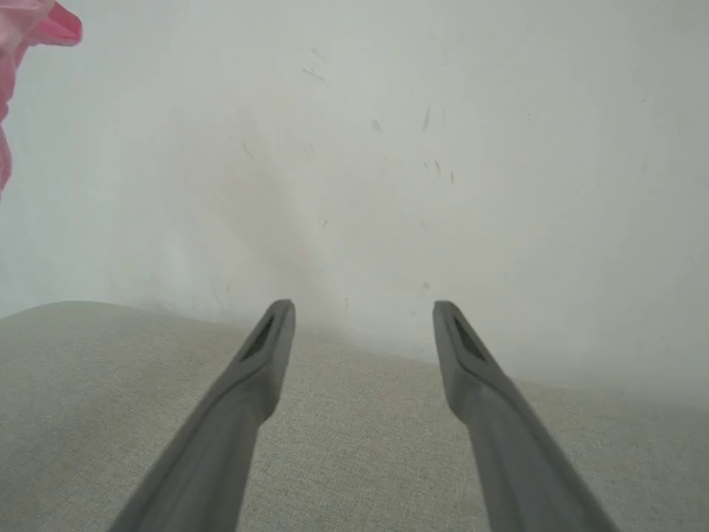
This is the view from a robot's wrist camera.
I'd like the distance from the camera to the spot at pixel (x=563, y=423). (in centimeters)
29.2 cm
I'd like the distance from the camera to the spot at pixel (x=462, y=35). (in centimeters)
39.8 cm
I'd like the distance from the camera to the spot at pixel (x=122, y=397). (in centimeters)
33.9 cm
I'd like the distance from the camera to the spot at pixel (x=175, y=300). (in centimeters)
72.1 cm
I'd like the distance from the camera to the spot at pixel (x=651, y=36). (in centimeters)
33.5 cm
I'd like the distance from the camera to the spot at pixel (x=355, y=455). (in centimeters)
26.1 cm
